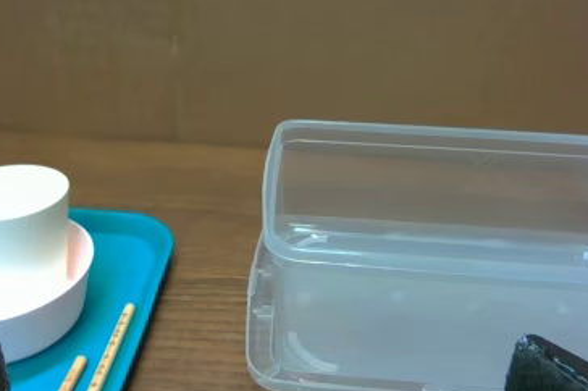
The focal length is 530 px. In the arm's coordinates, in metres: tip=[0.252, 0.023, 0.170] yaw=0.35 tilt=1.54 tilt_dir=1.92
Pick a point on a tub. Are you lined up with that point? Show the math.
Tub: at (501, 269)
Where the gripper would land if it went straight down: below the picture
Gap right in the picture ≈ 0.125 m
Gap up in the picture ≈ 0.142 m
Picture right, in the arm's axes = (cos(yaw), sin(yaw)) = (cos(0.35), sin(0.35)) = (0.939, 0.343)
Picture up, in the arm's axes = (-sin(yaw), cos(yaw)) = (-0.343, 0.939)
Move = gap right × picture right + gap up × picture up = 0.125 × (0.939, 0.343) + 0.142 × (-0.343, 0.939) = (0.069, 0.176) m
Goal = tip + move = (0.252, 0.023) + (0.069, 0.176) = (0.321, 0.199) m
Length of the move = √(0.069² + 0.176²) = 0.189 m
Lined up (within 0.02 m)? 0.189 ≥ 0.02, so no
